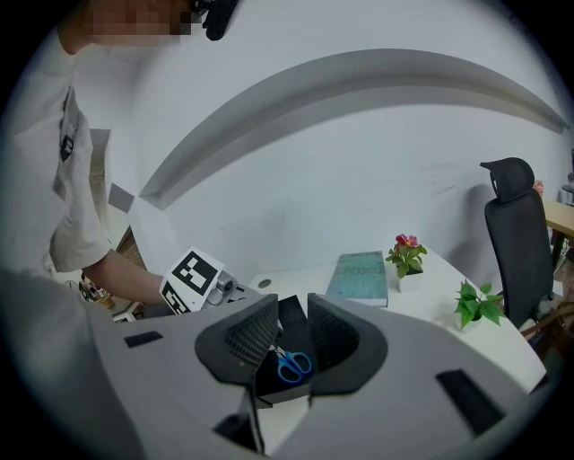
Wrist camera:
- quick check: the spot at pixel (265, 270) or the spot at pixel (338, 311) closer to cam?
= spot at pixel (338, 311)
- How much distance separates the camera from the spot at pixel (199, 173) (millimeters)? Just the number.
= 606
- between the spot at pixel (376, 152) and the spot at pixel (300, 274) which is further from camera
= spot at pixel (300, 274)
